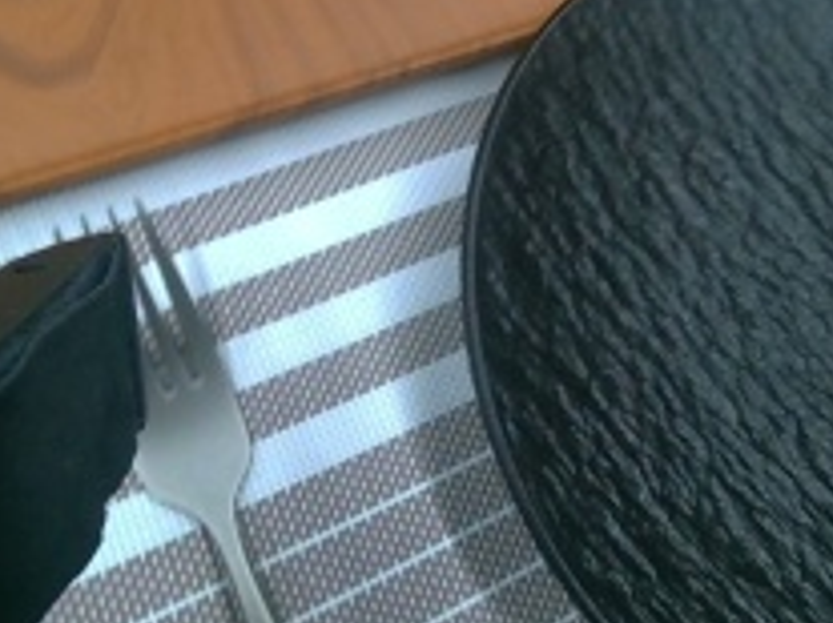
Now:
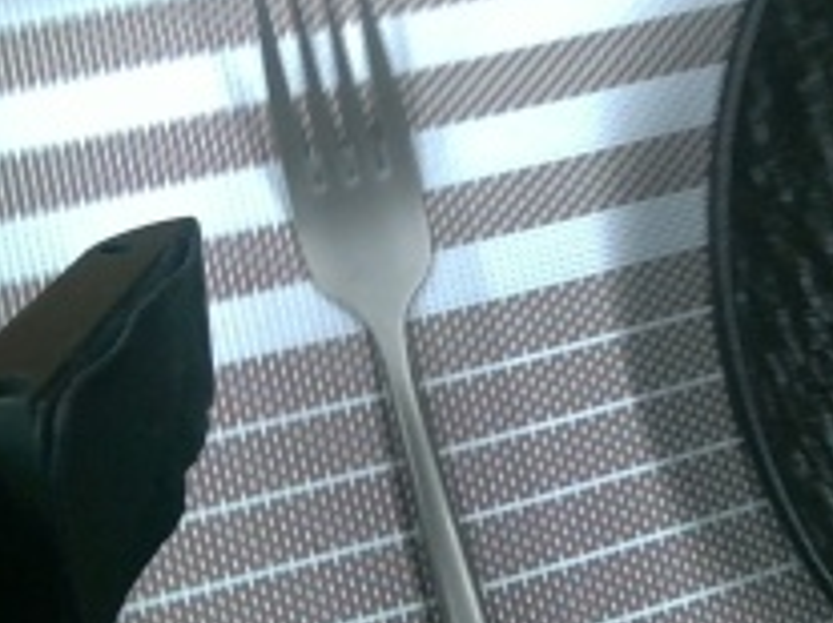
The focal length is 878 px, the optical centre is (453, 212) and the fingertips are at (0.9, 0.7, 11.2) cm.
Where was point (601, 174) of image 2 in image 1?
[388, 350]
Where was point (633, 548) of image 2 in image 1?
out of view
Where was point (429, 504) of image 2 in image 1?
out of view
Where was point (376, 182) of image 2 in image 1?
[191, 392]
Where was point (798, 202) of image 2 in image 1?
[545, 340]
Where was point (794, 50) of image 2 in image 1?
[517, 220]
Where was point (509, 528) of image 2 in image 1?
out of view
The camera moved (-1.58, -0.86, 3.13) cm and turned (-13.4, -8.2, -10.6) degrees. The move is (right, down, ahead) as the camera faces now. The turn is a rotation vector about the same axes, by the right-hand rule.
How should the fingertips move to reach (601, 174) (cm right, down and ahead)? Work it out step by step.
Match in image 1: (388, 350)
Lens distortion: small
Without the rotation = (388, 350) rotated by (13.4, 8.2, 10.6) degrees = (509, 142)
Parallax in x = 509 - 601 = -92 px
Pixels from centre = 509 - 453 = 56 px
Depth = (focal length * move right - pixels from centre * move ahead) / parallax = (878 * (-1.58) - 56 * 3.13) / (-92) = (-1387.24 - 175.28) / (-92) = -1562.52 / (-92) = 17.0 cm
Right of the camera = (x - centre x) * depth / focal length = (601 - 453) * 17.0 / 878 = 2.9 cm
Down from the camera = (y - centre y) * depth / focal length = (174 - 212) * 17.0 / 878 = -0.7 cm
From the fingertips = (right, down, depth) - fingertips = (2.9, -0.7, 17.0) - (0.9, 0.7, 11.2) = (2.0, -1.4, 5.8) cm
Between the fingers? no
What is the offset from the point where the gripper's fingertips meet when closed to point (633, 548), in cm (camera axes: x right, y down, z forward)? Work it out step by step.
Match in image 1: out of view, so can't triangulate
Estimated depth ~ 16.2 cm
Right of the camera = (x - centre x) * depth / focal length = (633 - 453) * 16.2 / 878 = 3.3 cm
Down from the camera = (y - centre y) * depth / focal length = (548 - 212) * 16.2 / 878 = 6.2 cm
From the fingertips = (right, down, depth) - fingertips = (3.3, 6.2, 16.2) - (0.9, 0.7, 11.2) = (2.4, 5.5, 5.0) cm
Between the fingers? no
